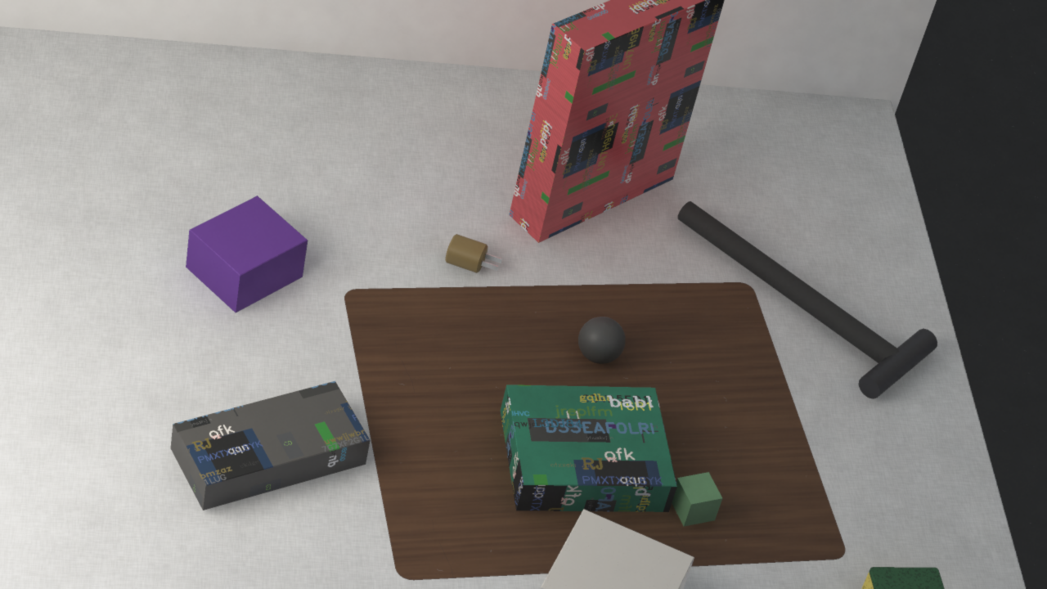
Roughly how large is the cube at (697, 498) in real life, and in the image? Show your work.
True size ≈ 4.8 cm
Edge pixels: (672, 503), (720, 494)
Size in pixels = sqrt((720 - 672)^2 + (503 - 494)^2) = 49 px
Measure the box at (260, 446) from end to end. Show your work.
True size ≈ 17.7 cm
Edge pixels: (182, 468), (357, 419)
Size in pixels = sqrt((357 - 182)^2 + (468 - 419)^2) = 182 px
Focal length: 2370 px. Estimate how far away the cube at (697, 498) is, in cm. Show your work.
Distance = focal length * true size / size in pixels = 2370 * 4.8 / 49 = 232.2 cm
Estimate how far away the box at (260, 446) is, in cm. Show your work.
Distance = focal length * true size / size in pixels = 2370 * 17.7 / 182 = 230.5 cm
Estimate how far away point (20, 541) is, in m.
2.18
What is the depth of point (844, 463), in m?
2.43
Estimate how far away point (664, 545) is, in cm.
224.1
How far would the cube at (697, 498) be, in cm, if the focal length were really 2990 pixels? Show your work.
Distance = focal length * true size / size in pixels = 2990 * 4.8 / 49 = 292.9 cm
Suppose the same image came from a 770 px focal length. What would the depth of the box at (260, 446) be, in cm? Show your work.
Distance = focal length * true size / size in pixels = 770 * 17.7 / 182 = 74.9 cm
